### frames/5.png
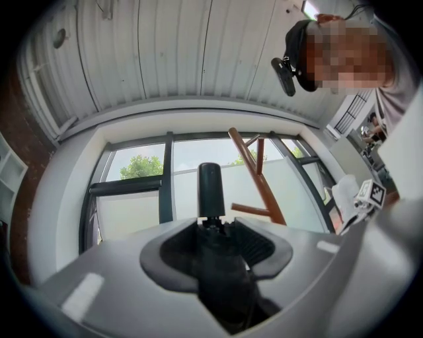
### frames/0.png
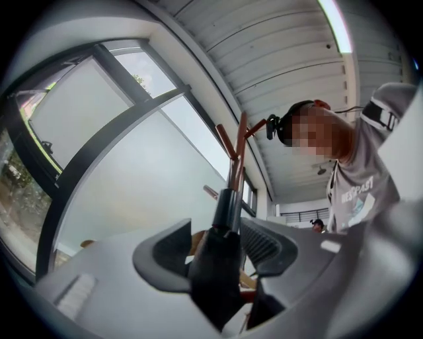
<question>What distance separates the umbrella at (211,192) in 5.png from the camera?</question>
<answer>0.106 m</answer>
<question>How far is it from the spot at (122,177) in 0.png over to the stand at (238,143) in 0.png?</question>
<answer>0.714 m</answer>
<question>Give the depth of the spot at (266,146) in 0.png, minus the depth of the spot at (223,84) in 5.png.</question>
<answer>0.713 m</answer>
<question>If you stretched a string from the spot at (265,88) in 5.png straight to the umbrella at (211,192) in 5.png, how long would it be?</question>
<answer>1.881 m</answer>
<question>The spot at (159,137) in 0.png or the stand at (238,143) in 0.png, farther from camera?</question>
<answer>The spot at (159,137) in 0.png</answer>
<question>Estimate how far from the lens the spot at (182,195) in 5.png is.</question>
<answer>0.871 m</answer>
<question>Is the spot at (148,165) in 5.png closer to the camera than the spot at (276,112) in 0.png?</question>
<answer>Yes</answer>
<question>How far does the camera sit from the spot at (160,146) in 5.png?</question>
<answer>1.213 m</answer>
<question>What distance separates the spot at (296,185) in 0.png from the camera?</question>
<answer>2.424 m</answer>
